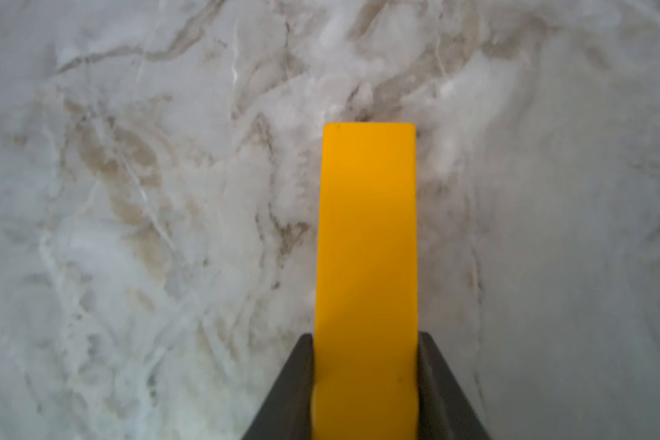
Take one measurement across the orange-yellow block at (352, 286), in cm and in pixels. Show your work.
Real span ≈ 2.8 cm
Edges: (317, 286), (416, 286)
Apparent span = 416 − 317 = 99 px
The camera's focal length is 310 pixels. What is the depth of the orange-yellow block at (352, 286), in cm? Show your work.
Distance from the camera = focal length × real span ÷ apparent span = 310 × 2.8 ÷ 99 = 8.8 cm
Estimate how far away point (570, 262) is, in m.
0.102
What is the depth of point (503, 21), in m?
0.118
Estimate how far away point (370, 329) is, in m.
0.085
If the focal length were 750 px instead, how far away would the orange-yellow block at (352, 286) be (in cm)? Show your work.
Distance from the camera = focal length × real span ÷ apparent span = 750 × 2.8 ÷ 99 = 21.2 cm
